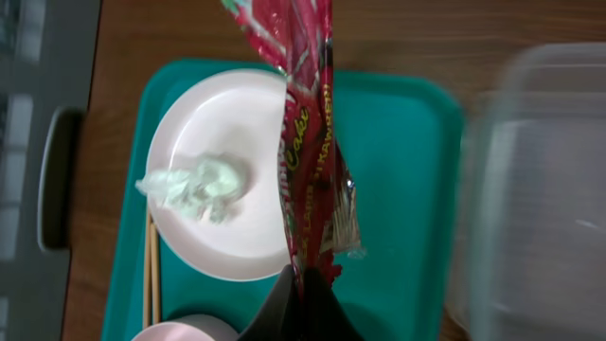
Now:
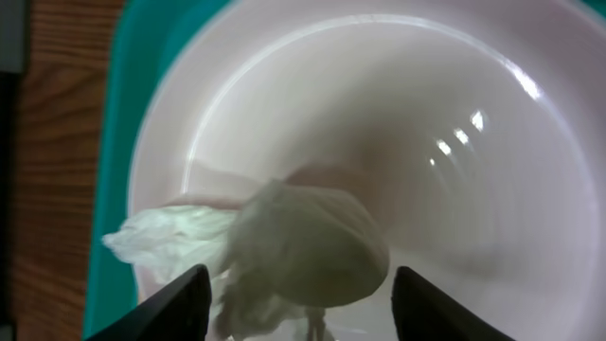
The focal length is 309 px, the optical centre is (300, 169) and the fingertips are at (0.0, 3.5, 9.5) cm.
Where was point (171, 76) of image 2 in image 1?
[169, 112]
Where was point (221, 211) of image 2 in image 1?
[186, 173]
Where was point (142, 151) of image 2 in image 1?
[152, 147]
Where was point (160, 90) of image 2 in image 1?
[163, 118]
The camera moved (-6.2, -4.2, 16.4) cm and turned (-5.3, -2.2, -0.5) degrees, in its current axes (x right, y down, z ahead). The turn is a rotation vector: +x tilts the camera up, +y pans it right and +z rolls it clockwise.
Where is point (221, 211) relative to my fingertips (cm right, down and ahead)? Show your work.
Same point in image 1: (186, 173)
Lens distortion: small
Corrected for the turn = (186, 173) rotated by (5.3, 2.2, 0.5) degrees = (199, 144)
Parallax in y = 144 − 211 = -67 px
Pixels from centre = 144 − 169 = -25 px
Depth = (focal length × move down − pixels from centre × move ahead) ÷ parallax = (309 × (-4.2) − (-25) × 16.4) ÷ (-67) = (-1297.8 − (-410)) ÷ (-67) = -887.8 ÷ (-67) = 13.3 cm
Right of the camera = (x − centre x) × depth ÷ focal length = (221 − 300) × 13.3 ÷ 309 = -3.4 cm
Down from the camera = (y − centre y) × depth ÷ focal length = (211 − 169) × 13.3 ÷ 309 = 1.8 cm
Offset = (right, down, depth) − fingertips = (-3.4, 1.8, 13.3) − (0.0, 3.5, 9.5) = (-3.4, -1.7, 3.8) cm
Between the fingers? no
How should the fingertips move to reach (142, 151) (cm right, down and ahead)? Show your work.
Same point in image 1: (152, 147)
Lens distortion: small
Corrected for the turn = (152, 147) rotated by (5.3, 2.2, 0.5) degrees = (165, 117)
Parallax in y = 117 − 151 = -34 px
Pixels from centre = 117 − 169 = -52 px
Depth = (focal length × move down − pixels from centre × move ahead) ÷ parallax = (309 × (-4.2) − (-52) × 16.4) ÷ (-34) = (-1297.8 − (-852.8)) ÷ (-34) = -445 ÷ (-34) = 13.1 cm
Right of the camera = (x − centre x) × depth ÷ focal length = (142 − 300) × 13.1 ÷ 309 = -6.7 cm
Down from the camera = (y − centre y) × depth ÷ focal length = (151 − 169) × 13.1 ÷ 309 = -0.8 cm
Offset = (right, down, depth) − fingertips = (-6.7, -0.8, 13.1) − (0.0, 3.5, 9.5) = (-6.7, -4.3, 3.6) cm
Between the fingers? no
